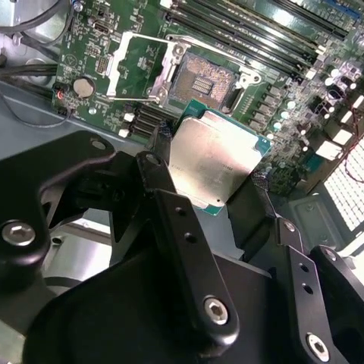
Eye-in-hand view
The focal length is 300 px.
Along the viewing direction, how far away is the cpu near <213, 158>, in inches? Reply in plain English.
Measured from the camera, the cpu near <213, 158> is 5.7 inches away.
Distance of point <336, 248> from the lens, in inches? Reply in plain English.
Point <336, 248> is at a depth of 10.4 inches.
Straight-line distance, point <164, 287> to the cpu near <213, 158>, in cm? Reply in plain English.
From point <164, 287> to the cpu near <213, 158> it is 8.4 centimetres.
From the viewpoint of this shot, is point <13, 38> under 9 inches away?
No.
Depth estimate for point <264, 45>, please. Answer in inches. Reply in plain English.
Point <264, 45> sits 11.1 inches from the camera.
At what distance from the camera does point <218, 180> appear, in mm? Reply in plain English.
Looking through the camera, point <218, 180> is about 151 millimetres away.
